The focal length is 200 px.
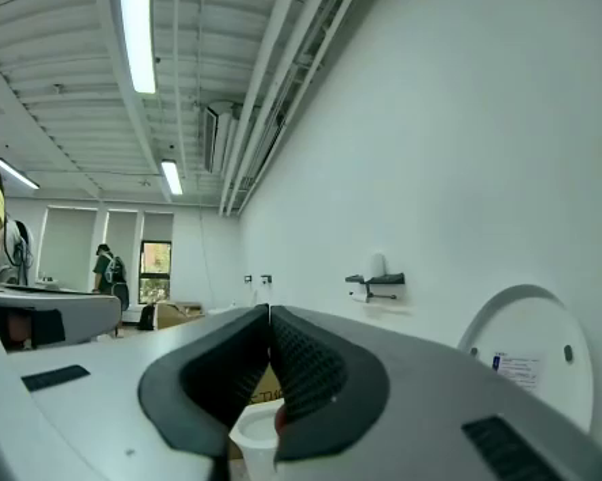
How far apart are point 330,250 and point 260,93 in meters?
1.840

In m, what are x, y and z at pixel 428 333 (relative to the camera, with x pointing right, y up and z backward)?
(0.547, -0.408, -0.819)

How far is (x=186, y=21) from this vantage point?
95.2cm

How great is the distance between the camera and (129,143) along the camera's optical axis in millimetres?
2292

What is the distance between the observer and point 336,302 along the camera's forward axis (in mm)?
1448

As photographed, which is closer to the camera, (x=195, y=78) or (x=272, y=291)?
(x=195, y=78)

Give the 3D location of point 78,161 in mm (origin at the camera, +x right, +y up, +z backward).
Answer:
(-4130, 1305, -2308)

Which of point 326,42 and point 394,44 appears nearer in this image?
point 394,44

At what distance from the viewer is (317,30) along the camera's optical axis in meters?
1.080

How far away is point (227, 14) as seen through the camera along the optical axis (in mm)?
993

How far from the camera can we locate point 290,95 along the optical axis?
6.103ft

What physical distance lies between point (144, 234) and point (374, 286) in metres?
5.487

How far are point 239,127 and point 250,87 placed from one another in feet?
1.830

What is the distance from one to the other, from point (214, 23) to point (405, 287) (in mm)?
2347

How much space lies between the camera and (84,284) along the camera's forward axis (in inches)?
137.15

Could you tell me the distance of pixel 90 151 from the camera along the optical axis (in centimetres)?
218.9

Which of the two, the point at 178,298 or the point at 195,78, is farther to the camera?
the point at 178,298
